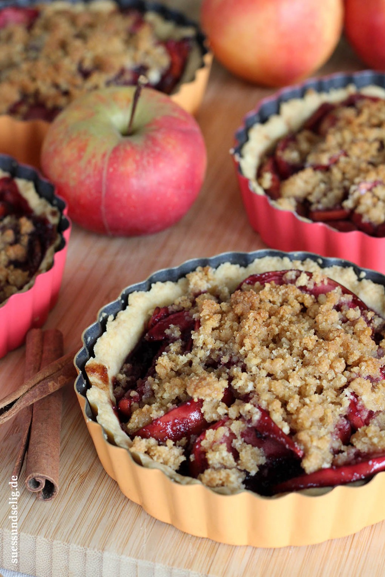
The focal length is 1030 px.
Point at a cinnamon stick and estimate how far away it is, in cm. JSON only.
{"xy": [46, 429], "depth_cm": 37.8}
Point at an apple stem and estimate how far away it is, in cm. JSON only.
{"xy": [136, 100], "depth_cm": 44.4}
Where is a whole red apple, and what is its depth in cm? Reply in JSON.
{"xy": [125, 161], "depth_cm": 44.0}
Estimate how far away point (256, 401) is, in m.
0.354
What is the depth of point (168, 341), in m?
0.387
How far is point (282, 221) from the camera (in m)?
0.440
